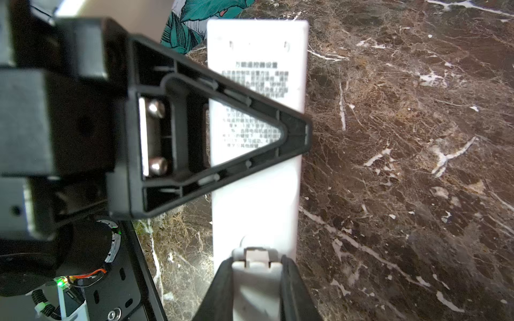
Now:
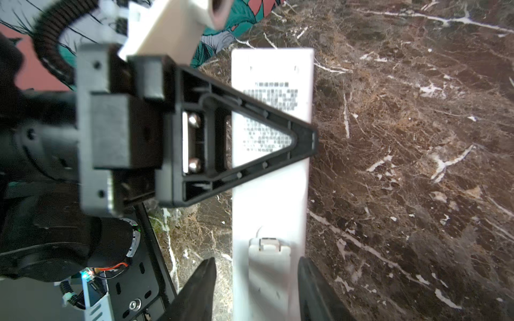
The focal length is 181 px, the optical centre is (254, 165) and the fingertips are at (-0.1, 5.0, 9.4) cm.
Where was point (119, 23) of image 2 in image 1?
out of view
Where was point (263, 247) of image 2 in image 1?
[249, 264]
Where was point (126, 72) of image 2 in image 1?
[52, 41]
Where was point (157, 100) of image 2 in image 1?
[99, 80]
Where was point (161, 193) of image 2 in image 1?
[116, 203]
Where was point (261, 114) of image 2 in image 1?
[243, 102]
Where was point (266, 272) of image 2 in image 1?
[252, 289]
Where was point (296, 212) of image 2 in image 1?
[285, 217]
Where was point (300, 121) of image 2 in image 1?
[290, 111]
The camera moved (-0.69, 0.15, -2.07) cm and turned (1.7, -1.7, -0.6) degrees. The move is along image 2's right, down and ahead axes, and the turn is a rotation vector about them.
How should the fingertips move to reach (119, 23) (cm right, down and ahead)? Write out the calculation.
Same point in image 1: out of view, so can't triangulate
Depth by eye ≈ 11.0 cm
Right of the camera ≈ -8.2 cm
Down from the camera ≈ -8.2 cm
From the fingertips = (right, down, depth) − fingertips = (-8.2, -8.2, 11.0) − (-0.1, 5.0, 9.4) = (-8.1, -13.2, 1.6) cm
Between the fingers? no
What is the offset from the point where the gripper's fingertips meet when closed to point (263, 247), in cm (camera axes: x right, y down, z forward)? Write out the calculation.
Same point in image 1: (249, 264)
Lens distortion: small
Corrected for the turn = (249, 264) rotated by (-1.7, 1.7, 0.6) degrees = (253, 271)
Shift in y = 271 − 247 = 24 px
Pixels from centre = 271 − 165 = 106 px
Depth = (focal length × move down − pixels from centre × move ahead) / shift = (181 × 0.15 − 106 × (-2.07)) / 24 = (27.15 − (-219.42)) / 24 = 246.57 / 24 = 10.3 cm
Right of the camera ≈ 0.5 cm
Down from the camera ≈ 4.3 cm
From the fingertips = (right, down, depth) − fingertips = (0.5, 4.3, 10.3) − (-0.1, 5.0, 9.4) = (0.6, -0.7, 0.9) cm
Between the fingers? maybe
